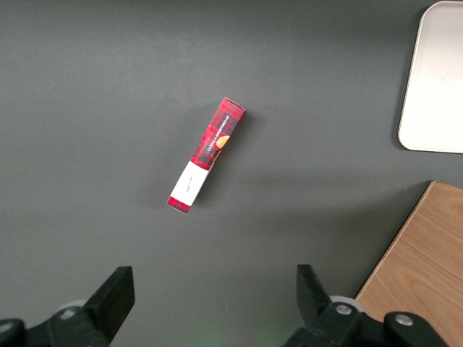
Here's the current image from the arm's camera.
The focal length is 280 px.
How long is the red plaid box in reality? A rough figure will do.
around 21 centimetres
